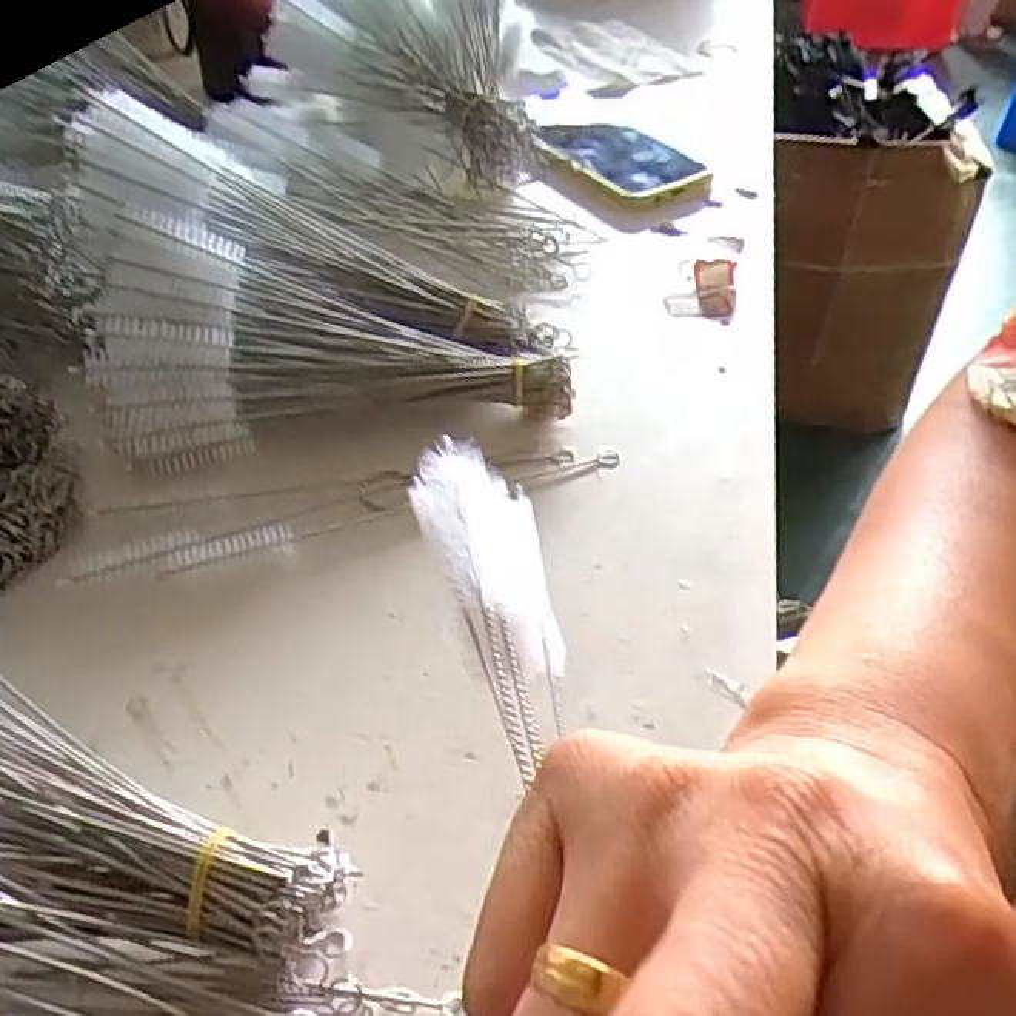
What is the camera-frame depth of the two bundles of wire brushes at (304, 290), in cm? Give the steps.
Edges: (85, 359), (569, 359)
Actual size parallel to the image plane ≈ 21.4 cm
Size in pixels = 569 - 85 = 484 px
Focal length ≈ 970 px
Depth = focal length · actual size / size in pixels = 970 · 21.4 / 484 = 42.9 cm
